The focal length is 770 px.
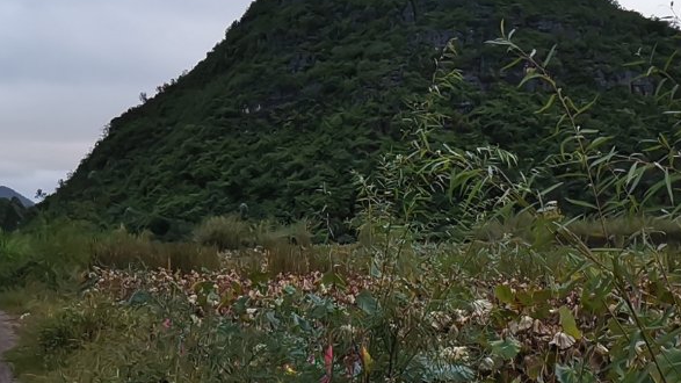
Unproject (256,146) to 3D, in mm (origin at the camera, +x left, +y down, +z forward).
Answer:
(3701, -1984, 34641)

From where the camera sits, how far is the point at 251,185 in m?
30.5

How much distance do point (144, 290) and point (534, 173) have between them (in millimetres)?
3828

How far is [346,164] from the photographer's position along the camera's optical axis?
28.8 m

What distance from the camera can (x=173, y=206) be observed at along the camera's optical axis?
29746 mm

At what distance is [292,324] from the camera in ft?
10.8

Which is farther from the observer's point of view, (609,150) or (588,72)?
(588,72)

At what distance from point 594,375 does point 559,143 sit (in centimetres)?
75

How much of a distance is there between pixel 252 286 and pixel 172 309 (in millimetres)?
1301

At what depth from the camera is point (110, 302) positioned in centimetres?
606

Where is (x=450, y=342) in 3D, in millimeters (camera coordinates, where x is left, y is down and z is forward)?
(-425, 583, 2958)

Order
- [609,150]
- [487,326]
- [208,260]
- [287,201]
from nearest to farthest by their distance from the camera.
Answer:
[609,150], [487,326], [208,260], [287,201]

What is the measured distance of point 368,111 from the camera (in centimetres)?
3491

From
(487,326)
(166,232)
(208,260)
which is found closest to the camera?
(487,326)

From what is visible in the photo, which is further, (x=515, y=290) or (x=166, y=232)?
(x=166, y=232)

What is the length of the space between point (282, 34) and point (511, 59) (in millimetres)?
46759

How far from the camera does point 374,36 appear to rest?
4338 centimetres

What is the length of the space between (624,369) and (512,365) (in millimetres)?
1649

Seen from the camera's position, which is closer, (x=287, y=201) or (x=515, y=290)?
(x=515, y=290)

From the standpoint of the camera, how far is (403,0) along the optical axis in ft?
153

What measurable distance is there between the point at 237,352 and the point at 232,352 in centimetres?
2

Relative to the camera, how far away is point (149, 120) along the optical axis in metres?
45.7

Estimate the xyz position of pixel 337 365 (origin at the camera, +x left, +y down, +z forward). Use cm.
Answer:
(1, 63, 281)
